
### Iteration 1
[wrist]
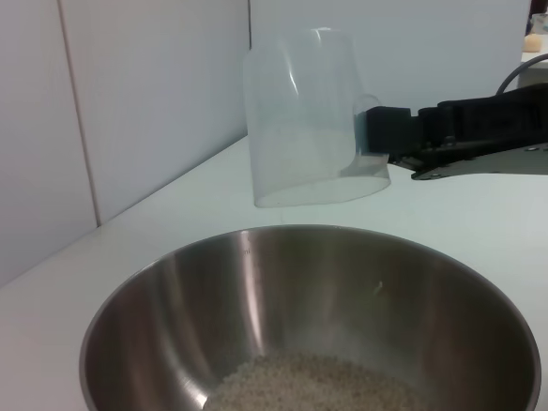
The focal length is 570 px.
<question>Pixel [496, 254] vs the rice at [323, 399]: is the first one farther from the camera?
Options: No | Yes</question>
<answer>Yes</answer>
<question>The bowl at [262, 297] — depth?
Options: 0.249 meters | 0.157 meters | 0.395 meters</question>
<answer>0.395 meters</answer>

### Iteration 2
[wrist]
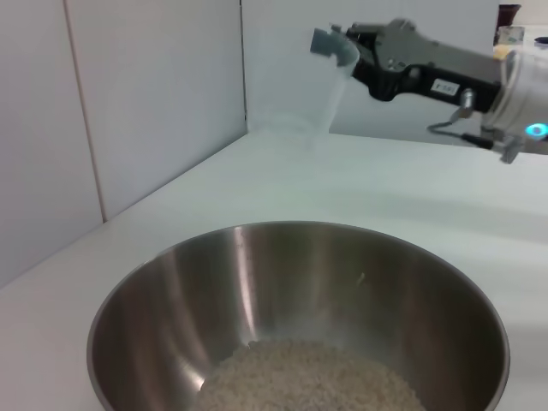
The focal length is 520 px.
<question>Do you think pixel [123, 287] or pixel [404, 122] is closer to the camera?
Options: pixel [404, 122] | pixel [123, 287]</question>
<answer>pixel [123, 287]</answer>
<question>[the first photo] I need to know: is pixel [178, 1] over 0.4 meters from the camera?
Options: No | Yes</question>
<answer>Yes</answer>

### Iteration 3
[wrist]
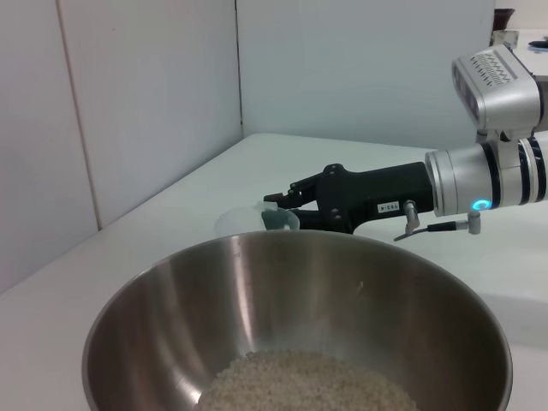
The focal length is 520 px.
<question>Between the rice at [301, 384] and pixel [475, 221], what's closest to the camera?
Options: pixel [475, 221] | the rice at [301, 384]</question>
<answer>the rice at [301, 384]</answer>

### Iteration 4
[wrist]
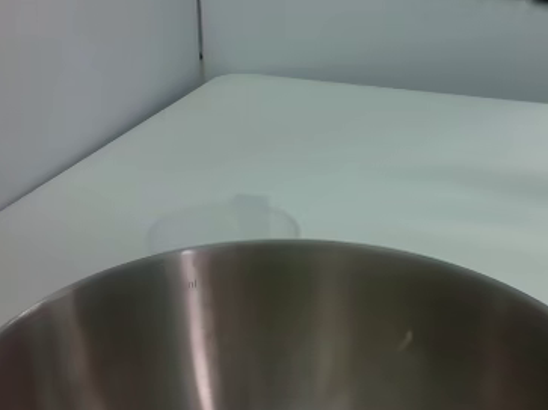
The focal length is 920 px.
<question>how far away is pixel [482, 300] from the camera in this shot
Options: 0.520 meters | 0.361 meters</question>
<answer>0.361 meters</answer>
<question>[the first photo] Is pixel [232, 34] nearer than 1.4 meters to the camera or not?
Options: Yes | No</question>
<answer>Yes</answer>
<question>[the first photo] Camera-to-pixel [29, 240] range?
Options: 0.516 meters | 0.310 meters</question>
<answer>0.516 meters</answer>
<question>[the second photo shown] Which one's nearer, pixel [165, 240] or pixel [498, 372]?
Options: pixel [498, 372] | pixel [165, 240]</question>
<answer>pixel [498, 372]</answer>
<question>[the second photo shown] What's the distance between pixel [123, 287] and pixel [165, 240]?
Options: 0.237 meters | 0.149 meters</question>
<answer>0.237 meters</answer>
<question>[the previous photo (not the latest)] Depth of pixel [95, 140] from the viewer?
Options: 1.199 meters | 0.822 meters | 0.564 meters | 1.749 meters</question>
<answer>0.564 meters</answer>
